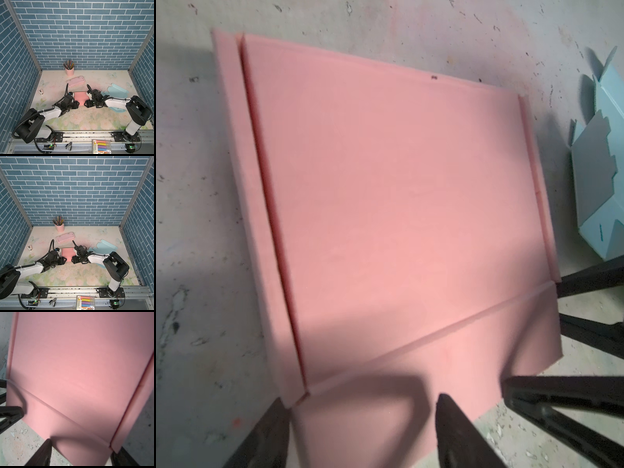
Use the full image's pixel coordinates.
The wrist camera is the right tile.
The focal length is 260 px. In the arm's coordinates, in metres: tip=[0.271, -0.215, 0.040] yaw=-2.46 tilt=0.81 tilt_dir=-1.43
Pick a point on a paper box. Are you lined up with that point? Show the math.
Paper box: at (394, 211)
Where the gripper would land, going straight down: (358, 408)
Gap right in the picture: about 0.011 m
Gap up in the picture: about 0.068 m
Picture right, in the arm's axes = (cos(yaw), sin(yaw)) = (cos(-2.46), sin(-2.46)) = (-0.777, -0.630)
Picture up, in the arm's axes = (-sin(yaw), cos(yaw)) = (0.630, -0.777)
Move = gap right * picture right + gap up * picture up = 0.011 * (-0.777, -0.630) + 0.068 * (0.630, -0.777) = (0.034, -0.060) m
Target = tip + move = (0.271, -0.215) + (0.034, -0.060) = (0.305, -0.275) m
Length of the move = sqrt(0.034^2 + (-0.060)^2) = 0.069 m
Lined up (within 0.02 m)? 0.069 >= 0.02, so no
